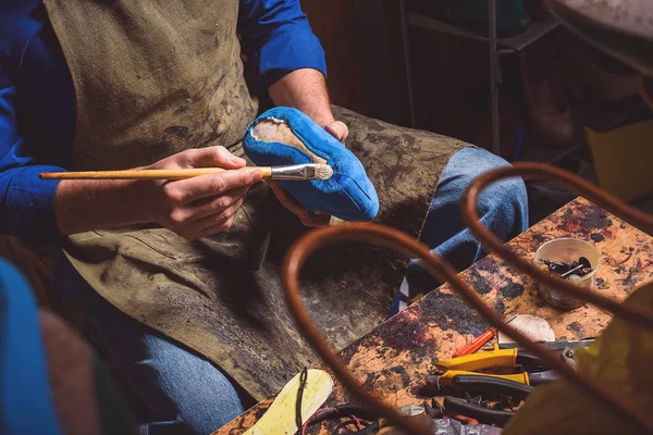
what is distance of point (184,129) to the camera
1.149 meters.
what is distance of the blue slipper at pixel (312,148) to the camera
1.051 meters.
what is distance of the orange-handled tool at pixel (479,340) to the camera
0.946 meters.
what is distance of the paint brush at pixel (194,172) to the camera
0.990 meters.
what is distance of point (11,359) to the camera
0.499 meters.
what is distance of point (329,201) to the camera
1.045 meters.
